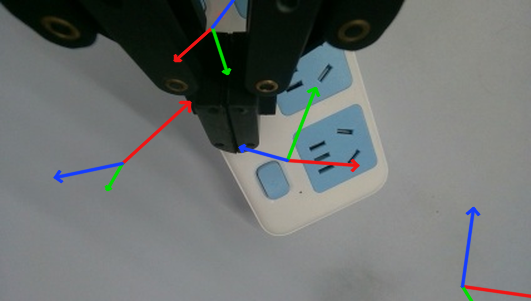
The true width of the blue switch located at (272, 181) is 1.2 cm.
